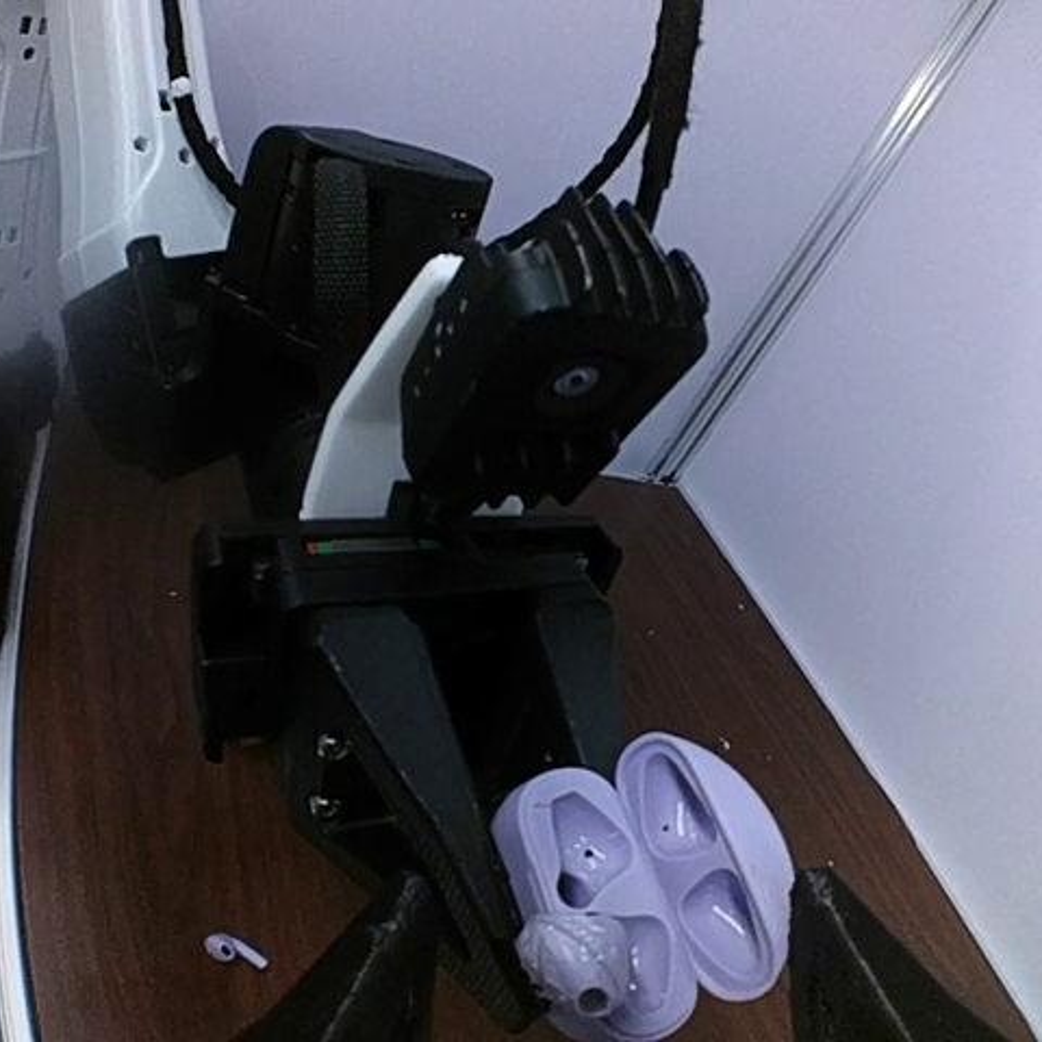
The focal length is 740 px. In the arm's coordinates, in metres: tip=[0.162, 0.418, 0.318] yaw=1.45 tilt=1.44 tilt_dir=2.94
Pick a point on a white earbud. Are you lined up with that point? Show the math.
White earbud: pixel (222, 945)
Where the gripper would land if lowered straight down: (600, 920)
Offset right in the image: about -0.056 m
Offset up in the image: about 0.079 m, ignoring height (the point only appears below the landing spot because of the viewpoint)
Image right, in the arm's axes = (cos(yaw), sin(yaw)) = (cos(1.45), sin(1.45)) = (0.121, 0.993)
Image up, in the arm's axes = (-sin(yaw), cos(yaw)) = (-0.993, 0.121)
Move = offset right * image right + offset up * image up = -0.056 * (0.121, 0.993) + 0.079 * (-0.993, 0.121) = (-0.085, -0.046) m
New position = tip + move = (0.162, 0.418) + (-0.085, -0.046) = (0.077, 0.372) m
Distance to move = sqrt((-0.085)^2 + (-0.046)^2) = 0.097 m
Lined up (within 0.02 m)? 0.097 >= 0.02, so no
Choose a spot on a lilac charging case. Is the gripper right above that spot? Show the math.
Lilac charging case: pixel (674, 852)
Where the gripper would land if lowered straight down: (600, 920)
Offset right in the image: about 0.015 m
Offset up in the image: about 0.018 m
Image right, in the arm's axes = (cos(yaw), sin(yaw)) = (cos(1.45), sin(1.45)) = (0.121, 0.993)
Image up, in the arm's axes = (-sin(yaw), cos(yaw)) = (-0.993, 0.121)
Move = offset right * image right + offset up * image up = 0.015 * (0.121, 0.993) + 0.018 * (-0.993, 0.121) = (-0.016, 0.017) m
New position = tip + move = (0.162, 0.418) + (-0.016, 0.017) = (0.146, 0.435) m
Distance to move = sqrt((-0.016)^2 + 0.017^2) = 0.023 m
Lined up (within 0.02 m)? 0.023 >= 0.02, so no
